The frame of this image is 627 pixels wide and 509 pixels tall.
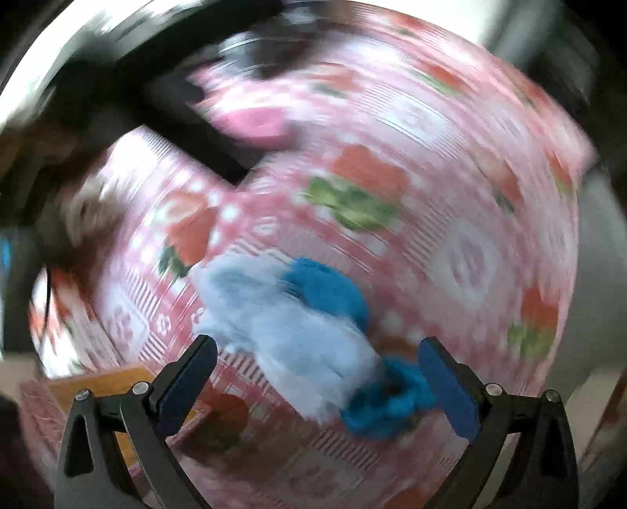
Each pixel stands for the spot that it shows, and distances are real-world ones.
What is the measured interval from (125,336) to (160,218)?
0.393 feet

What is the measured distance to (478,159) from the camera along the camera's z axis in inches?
8.14

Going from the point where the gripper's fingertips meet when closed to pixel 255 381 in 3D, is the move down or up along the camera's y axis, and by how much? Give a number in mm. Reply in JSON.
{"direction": "down", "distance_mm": 53}

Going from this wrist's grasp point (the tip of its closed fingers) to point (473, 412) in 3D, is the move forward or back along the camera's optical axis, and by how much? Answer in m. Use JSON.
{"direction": "back", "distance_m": 0.073}

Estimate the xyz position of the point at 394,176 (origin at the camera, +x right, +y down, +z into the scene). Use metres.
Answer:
(0.071, -0.082, 0.200)

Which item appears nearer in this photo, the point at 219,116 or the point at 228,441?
the point at 228,441

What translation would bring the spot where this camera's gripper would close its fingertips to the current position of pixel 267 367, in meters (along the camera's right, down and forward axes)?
(-0.034, 0.030, 0.020)

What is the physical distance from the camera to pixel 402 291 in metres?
0.183

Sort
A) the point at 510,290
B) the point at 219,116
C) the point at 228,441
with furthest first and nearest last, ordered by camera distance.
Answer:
the point at 219,116 → the point at 510,290 → the point at 228,441

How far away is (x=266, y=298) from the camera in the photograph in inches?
6.34

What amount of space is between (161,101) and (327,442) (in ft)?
0.801

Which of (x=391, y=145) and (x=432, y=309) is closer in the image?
(x=432, y=309)

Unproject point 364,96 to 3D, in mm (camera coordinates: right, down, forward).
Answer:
(54, -193, 219)

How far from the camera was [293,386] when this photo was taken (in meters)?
0.143

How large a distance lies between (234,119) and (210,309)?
6.98 inches

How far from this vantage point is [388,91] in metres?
0.222

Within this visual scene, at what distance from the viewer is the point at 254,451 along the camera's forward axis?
0.517 feet

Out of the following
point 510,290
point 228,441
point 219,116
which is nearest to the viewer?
point 228,441

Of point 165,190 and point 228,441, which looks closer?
point 228,441

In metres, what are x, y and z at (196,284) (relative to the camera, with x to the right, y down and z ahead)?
(-0.099, 0.014, 0.182)

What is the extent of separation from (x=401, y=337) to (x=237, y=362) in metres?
0.129

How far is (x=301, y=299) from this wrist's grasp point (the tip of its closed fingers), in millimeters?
41

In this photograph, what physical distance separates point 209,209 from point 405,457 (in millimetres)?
284

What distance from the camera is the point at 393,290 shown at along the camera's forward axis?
183 millimetres

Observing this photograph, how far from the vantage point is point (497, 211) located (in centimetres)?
19.6

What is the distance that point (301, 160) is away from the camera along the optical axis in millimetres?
202

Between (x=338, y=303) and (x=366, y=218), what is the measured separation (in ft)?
0.248
